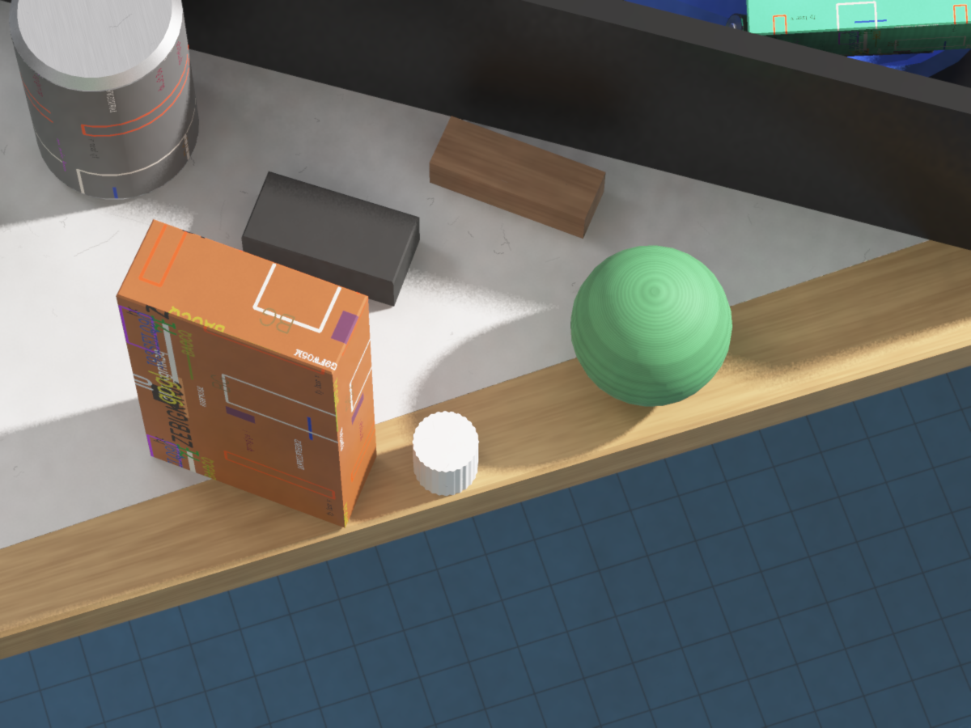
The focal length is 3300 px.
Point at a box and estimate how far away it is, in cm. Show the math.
Location: (332, 237)
Opposite edges: (254, 205), (409, 263)
Size in the image = √((409 − 254)² + (263 − 205)²) = 165 px
Physical size ≈ 7.4 cm
Distance = focal length × physical size / size in the image = 3300 × 7.4 / 165 = 148.0 cm
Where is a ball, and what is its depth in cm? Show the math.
Location: (650, 325)
Opposite edges: (637, 405), (664, 247)
Size in the image = √((664 − 637)² + (405 − 247)²) = 160 px
Physical size ≈ 6.9 cm
Distance = focal length × physical size / size in the image = 3300 × 6.9 / 160 = 142.3 cm
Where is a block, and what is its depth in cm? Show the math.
Location: (517, 177)
Opposite edges: (436, 147), (596, 206)
Size in the image = √((596 − 436)² + (206 − 147)²) = 171 px
Physical size ≈ 7.7 cm
Distance = focal length × physical size / size in the image = 3300 × 7.7 / 171 = 148.6 cm
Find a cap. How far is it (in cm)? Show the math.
Location: (445, 453)
Opposite edges: (445, 412), (445, 495)
Size in the image = 495 − 412 = 83 px
Physical size ≈ 3.7 cm
Distance = focal length × physical size / size in the image = 3300 × 3.7 / 83 = 147.1 cm
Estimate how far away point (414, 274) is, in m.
1.480
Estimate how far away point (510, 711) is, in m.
2.183
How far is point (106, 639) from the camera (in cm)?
220.1
